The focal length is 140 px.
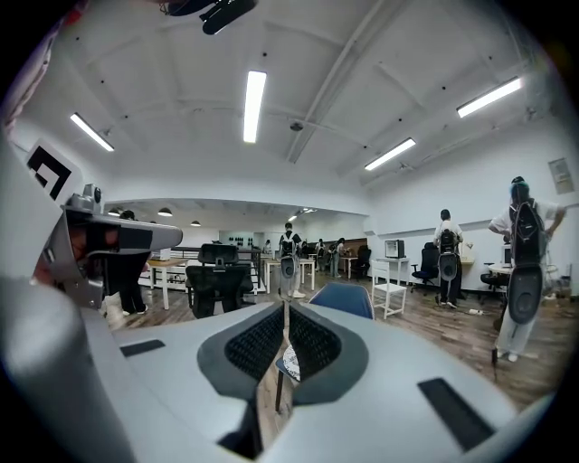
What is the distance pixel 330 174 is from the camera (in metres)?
3.627

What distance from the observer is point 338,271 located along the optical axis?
5.235 m

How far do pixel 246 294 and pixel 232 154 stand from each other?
3.228m

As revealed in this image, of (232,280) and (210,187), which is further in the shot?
(210,187)

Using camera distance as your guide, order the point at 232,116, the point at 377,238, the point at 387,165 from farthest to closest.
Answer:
the point at 377,238 > the point at 387,165 > the point at 232,116

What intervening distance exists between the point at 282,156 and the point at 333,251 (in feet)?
10.877

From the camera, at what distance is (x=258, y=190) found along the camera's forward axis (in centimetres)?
299.5

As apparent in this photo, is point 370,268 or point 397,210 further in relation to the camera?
point 370,268

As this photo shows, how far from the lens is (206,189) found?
2.666 metres

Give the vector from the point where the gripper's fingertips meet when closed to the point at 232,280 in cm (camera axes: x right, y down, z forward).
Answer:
(-47.2, 35.3, 96.2)

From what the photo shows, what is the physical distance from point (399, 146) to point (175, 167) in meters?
4.611

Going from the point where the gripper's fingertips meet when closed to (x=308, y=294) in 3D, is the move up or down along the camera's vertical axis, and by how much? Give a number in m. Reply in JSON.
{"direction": "down", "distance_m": 1.297}

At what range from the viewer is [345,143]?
2.583m

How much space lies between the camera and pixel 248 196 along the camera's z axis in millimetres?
2919

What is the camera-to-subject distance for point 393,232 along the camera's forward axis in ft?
10.628

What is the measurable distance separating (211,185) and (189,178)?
1.886 feet

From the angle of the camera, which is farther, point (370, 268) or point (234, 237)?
point (234, 237)

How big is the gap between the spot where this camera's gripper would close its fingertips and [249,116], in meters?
2.094

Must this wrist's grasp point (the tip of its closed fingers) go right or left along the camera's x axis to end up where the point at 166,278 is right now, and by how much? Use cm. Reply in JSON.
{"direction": "left", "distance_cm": 182.3}

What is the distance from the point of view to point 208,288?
992 mm

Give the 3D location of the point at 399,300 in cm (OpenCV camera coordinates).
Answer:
(207.0, 128.1, 200.0)

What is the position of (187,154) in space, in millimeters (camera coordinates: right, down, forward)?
(-2450, -1896, 2553)

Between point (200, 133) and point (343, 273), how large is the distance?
6.025 m

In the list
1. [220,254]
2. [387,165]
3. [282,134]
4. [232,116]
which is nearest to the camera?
[220,254]

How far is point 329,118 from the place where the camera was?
1995 mm

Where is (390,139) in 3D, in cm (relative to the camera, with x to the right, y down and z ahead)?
(215.4, -199.7, 217.9)

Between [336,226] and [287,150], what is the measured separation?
382.0cm
